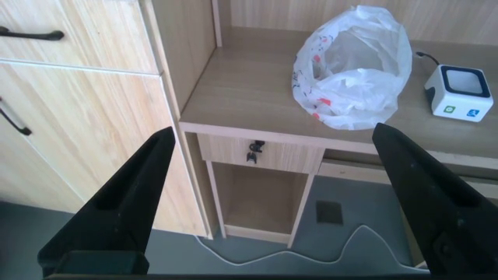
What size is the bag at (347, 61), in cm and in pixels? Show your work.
Actual size ≈ 26.2 cm
Edges: (316, 30), (396, 110)
Size in pixels = √((396 - 316)² + (110 - 30)²) = 113 px
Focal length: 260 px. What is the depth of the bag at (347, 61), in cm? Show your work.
Depth = focal length · actual size / size in pixels = 260 · 26.2 / 113 = 60.3 cm
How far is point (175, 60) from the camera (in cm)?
49.6
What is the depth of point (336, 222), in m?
1.097
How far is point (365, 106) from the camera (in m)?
0.485
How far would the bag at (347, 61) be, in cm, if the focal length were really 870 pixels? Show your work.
Depth = focal length · actual size / size in pixels = 870 · 26.2 / 113 = 201.7 cm
